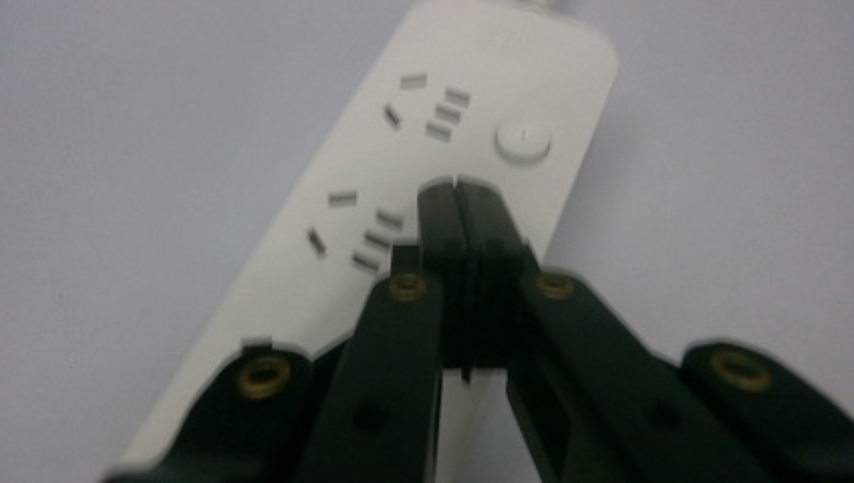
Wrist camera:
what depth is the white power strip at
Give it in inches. Roughly 4.9 inches
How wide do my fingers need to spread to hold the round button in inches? Roughly 0.6 inches
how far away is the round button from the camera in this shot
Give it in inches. Roughly 4.6 inches
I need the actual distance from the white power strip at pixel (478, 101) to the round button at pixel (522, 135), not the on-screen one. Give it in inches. Roughly 0.7 inches
